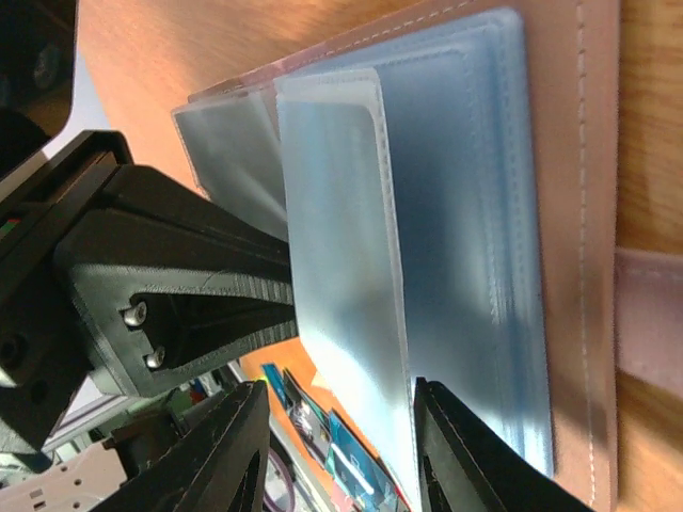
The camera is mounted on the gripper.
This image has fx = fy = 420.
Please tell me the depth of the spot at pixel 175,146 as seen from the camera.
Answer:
Roughly 258 mm
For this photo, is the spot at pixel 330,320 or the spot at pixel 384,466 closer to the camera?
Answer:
The spot at pixel 330,320
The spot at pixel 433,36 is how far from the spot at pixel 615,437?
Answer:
Roughly 80 mm
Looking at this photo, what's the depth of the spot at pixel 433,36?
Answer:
Roughly 66 mm
